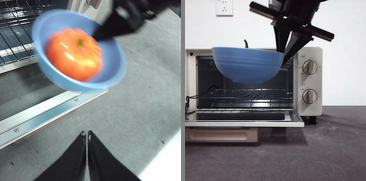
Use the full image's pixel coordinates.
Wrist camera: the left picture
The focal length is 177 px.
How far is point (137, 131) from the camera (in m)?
0.41
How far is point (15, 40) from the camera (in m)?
0.42
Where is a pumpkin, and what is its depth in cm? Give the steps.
Location: (74, 53)
Endpoints: (52, 36), (99, 72)
Size in the image = sqrt((99 - 52)^2 + (72 - 36)^2) = 59 px
Actual size: about 8.9 cm
Distance = focal length * actual size / size in the image = 177 * 8.9 / 59 = 26.7 cm
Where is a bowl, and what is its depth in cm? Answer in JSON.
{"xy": [115, 74], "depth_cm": 27.1}
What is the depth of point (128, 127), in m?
0.41
